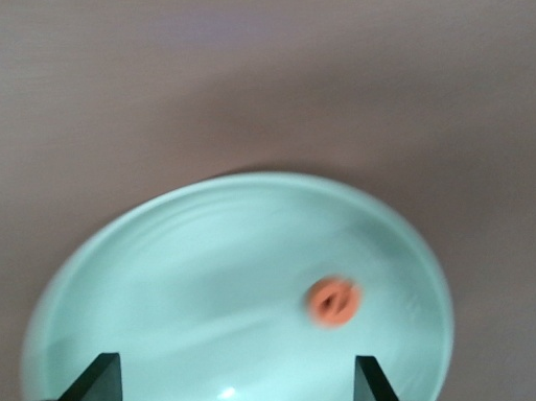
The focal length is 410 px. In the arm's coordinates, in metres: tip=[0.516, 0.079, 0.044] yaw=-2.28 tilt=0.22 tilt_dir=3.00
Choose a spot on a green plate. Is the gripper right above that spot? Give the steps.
Green plate: pixel (192, 284)
Going straight down, the gripper lands at: (235, 311)
Gap right in the image ≈ -0.020 m
Gap up in the image ≈ 0.017 m
Image right, in the arm's axes = (cos(yaw), sin(yaw)) = (cos(-2.28), sin(-2.28)) = (-0.651, -0.759)
Image up, in the arm's axes = (-sin(yaw), cos(yaw)) = (0.759, -0.651)
Move = gap right × image right + gap up × image up = -0.020 × (-0.651, -0.759) + 0.017 × (0.759, -0.651) = (0.026, 0.004) m
Goal = tip + move = (0.516, 0.079) + (0.026, 0.004) = (0.542, 0.083) m
Distance to move = √(0.026² + 0.004²) = 0.026 m
Lined up (within 0.02 m)? 0.026 ≥ 0.02, so no
